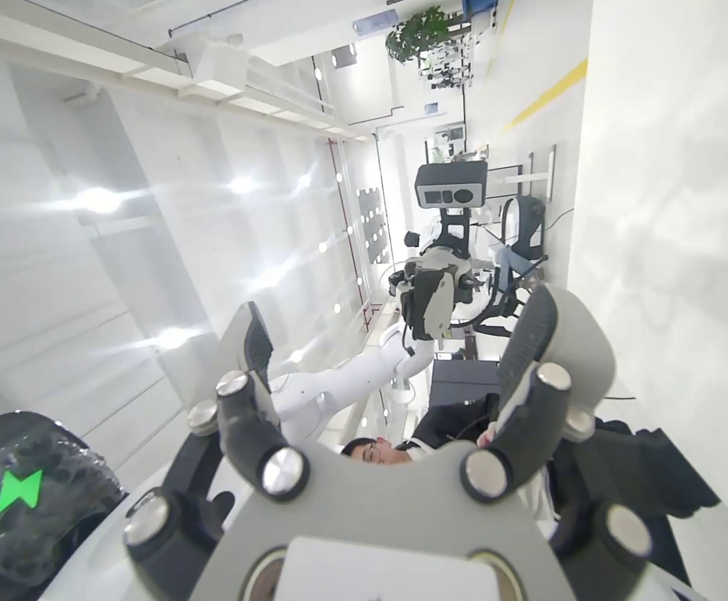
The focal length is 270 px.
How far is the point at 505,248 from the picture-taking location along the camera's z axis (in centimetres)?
261.5

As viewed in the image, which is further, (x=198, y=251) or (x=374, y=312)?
(x=374, y=312)

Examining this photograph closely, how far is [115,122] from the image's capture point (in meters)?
3.49

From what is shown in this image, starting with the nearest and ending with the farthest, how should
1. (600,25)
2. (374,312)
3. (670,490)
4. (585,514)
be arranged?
(585,514)
(600,25)
(670,490)
(374,312)

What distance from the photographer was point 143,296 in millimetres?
3837

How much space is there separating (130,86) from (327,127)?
10.492 ft

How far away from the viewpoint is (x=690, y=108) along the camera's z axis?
19.9 cm

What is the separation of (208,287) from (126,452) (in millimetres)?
2231

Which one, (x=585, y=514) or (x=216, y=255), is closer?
(x=585, y=514)

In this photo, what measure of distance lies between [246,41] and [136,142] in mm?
2252

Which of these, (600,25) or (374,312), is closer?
(600,25)

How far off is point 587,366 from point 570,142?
8.516 ft

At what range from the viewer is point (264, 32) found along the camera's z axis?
387.2 centimetres

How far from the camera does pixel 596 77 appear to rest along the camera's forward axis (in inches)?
13.43

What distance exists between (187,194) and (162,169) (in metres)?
0.39

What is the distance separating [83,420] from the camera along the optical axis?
3.52 m

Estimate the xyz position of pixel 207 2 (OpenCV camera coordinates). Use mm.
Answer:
(-2186, -4223, 3714)

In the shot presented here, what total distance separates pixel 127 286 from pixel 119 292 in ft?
0.34

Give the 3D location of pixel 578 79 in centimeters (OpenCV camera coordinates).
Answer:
(149.9, -154.5, 162.9)

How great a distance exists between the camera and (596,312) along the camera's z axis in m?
0.39

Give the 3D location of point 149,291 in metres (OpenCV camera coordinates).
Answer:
(-2.830, -0.148, 3.893)

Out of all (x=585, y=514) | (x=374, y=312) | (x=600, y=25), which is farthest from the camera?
(x=374, y=312)

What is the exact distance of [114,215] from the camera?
3.60m
